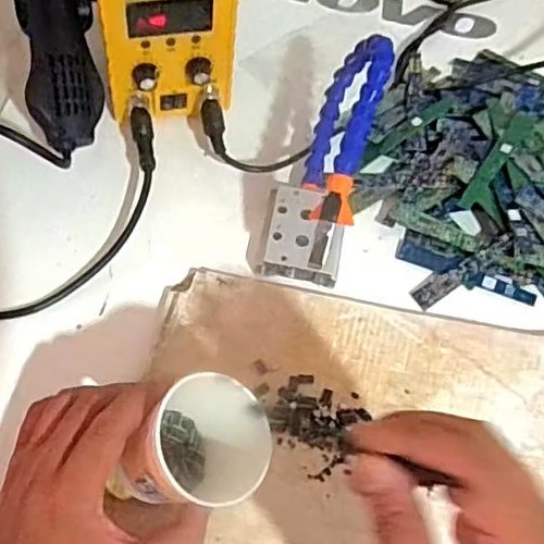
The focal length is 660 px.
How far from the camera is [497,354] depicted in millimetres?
468

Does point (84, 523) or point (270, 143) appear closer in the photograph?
point (84, 523)

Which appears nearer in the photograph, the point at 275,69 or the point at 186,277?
the point at 186,277

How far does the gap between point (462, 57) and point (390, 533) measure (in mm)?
470

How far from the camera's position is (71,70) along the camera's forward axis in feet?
1.467

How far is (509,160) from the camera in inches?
20.56

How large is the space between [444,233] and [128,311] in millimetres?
239

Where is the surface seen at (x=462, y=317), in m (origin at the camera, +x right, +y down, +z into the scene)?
(0.133, 0.033, 0.486)

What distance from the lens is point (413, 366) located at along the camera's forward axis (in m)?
0.454

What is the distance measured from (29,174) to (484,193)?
347 mm

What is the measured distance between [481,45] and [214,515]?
0.470 meters

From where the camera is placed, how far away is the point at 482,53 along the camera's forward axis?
0.613 metres

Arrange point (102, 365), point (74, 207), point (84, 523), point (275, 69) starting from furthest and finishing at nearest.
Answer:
point (275, 69) > point (74, 207) > point (102, 365) > point (84, 523)

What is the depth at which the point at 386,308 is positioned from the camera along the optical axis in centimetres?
47.4

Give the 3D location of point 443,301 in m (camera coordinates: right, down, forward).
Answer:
(0.121, 0.023, 0.490)

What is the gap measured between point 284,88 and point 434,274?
0.676ft

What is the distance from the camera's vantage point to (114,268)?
1.560 ft

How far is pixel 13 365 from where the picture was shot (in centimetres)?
42.9

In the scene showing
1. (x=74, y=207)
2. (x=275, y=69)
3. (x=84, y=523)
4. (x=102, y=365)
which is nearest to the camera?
(x=84, y=523)

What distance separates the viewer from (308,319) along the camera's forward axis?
461 mm

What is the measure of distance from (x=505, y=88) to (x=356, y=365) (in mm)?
276

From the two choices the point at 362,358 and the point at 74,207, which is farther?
the point at 74,207

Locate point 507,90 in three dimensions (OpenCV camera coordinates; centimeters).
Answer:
(18.7, -14.4, 57.2)
